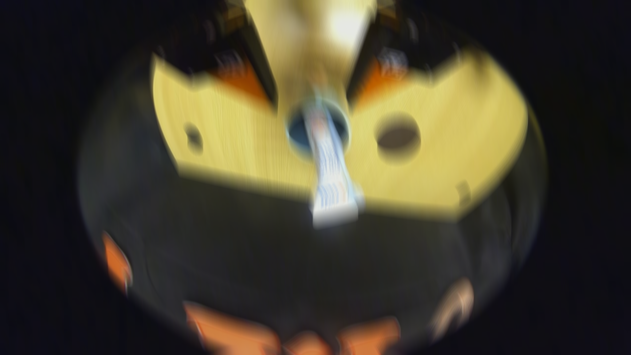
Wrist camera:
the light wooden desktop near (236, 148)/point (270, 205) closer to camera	The light wooden desktop near (236, 148).
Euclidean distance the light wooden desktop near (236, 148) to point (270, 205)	16.9 cm.
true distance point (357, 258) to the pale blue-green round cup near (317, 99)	33.3 cm.
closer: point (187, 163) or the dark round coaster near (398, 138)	The dark round coaster near (398, 138).
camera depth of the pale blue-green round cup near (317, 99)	14.8 cm.
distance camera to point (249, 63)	6.7 cm.
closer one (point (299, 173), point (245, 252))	Point (245, 252).
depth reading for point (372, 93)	11.4 cm.
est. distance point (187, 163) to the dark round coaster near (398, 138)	53.6 cm.
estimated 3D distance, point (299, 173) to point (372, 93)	26.2 cm.
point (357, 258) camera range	28.1 cm.
